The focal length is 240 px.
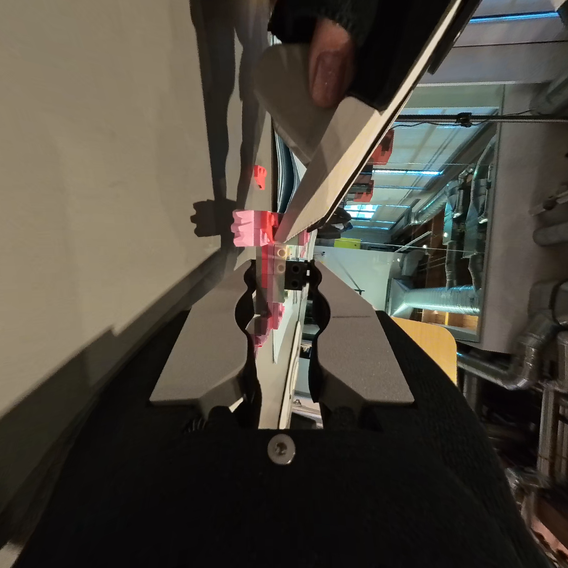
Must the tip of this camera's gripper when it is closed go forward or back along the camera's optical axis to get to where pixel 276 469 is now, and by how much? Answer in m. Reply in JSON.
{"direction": "back", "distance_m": 0.106}

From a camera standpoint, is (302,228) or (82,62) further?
(302,228)

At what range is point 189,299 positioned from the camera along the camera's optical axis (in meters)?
0.110

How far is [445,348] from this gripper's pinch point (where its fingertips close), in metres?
0.576

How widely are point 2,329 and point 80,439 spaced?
3.0 centimetres

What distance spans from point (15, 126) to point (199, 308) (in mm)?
67

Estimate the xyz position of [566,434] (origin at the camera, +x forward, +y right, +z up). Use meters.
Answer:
(2.187, 2.597, -1.383)

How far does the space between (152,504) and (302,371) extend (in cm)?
500.0

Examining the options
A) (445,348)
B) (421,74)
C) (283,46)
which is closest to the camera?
(283,46)

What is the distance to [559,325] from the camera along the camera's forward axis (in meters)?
2.191

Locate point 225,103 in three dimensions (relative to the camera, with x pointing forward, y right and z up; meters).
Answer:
(0.120, -0.029, 0.091)

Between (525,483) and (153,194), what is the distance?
3537 mm

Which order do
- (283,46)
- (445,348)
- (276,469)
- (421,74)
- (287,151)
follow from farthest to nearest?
(445,348)
(287,151)
(421,74)
(283,46)
(276,469)

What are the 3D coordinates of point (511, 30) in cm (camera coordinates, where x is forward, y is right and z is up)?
(241.8, 231.0, 257.1)

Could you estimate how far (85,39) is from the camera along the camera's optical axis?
0.182 feet

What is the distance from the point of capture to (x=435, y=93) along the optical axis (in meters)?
2.833

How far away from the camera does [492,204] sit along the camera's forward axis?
2.620m

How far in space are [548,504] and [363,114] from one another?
369.7 cm

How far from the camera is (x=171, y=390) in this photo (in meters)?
0.066

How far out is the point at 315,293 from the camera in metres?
0.108

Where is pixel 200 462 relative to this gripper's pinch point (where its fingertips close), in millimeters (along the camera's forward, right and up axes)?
(-105, -16, -50)

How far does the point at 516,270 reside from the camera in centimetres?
250.6

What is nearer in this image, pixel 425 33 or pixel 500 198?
pixel 425 33

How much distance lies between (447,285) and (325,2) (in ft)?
16.444

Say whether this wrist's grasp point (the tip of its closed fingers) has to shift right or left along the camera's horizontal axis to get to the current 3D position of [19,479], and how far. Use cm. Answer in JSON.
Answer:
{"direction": "left", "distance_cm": 5.9}

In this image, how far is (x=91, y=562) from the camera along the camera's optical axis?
0.037 m

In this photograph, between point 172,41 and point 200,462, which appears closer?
point 200,462
